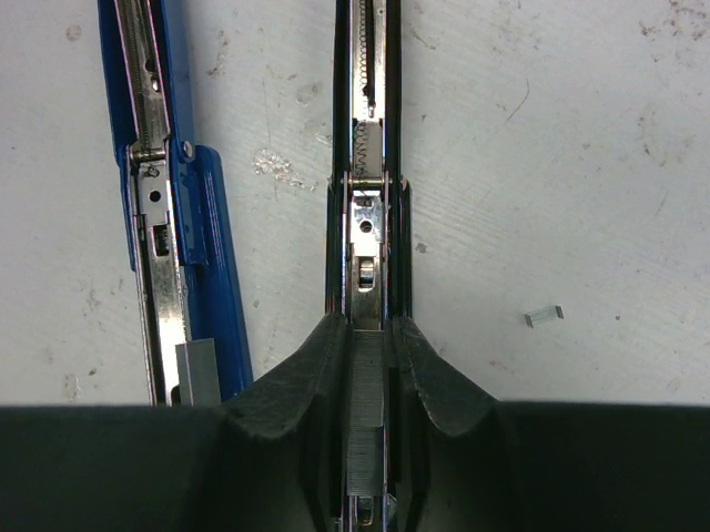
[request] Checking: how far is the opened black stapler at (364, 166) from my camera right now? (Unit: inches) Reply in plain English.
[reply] From where the picture was taken, the opened black stapler at (364, 166) is about 6.5 inches away.
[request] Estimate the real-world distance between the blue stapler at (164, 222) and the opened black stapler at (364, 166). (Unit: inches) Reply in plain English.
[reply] Between the blue stapler at (164, 222) and the opened black stapler at (364, 166), the distance is 2.8 inches.
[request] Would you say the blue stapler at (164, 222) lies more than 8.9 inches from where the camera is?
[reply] nope
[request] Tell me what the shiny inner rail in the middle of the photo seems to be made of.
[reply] It seems to be made of metal.
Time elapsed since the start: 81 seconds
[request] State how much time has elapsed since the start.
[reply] 81 seconds have elapsed since the start.
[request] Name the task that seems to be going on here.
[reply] Loading staples into a stapler
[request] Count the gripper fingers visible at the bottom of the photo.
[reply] Two fingers
